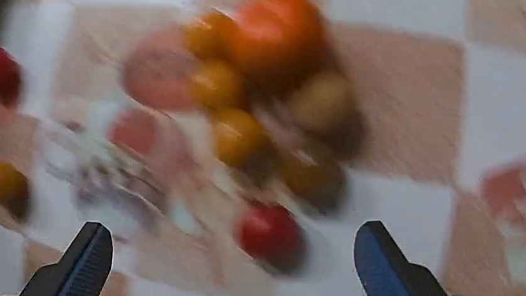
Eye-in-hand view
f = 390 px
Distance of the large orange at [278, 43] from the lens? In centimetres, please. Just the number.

13.2

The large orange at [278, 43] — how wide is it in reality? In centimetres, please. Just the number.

3.6

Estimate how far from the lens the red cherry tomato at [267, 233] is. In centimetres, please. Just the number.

13.6

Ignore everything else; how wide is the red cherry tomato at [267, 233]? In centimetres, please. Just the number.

2.5

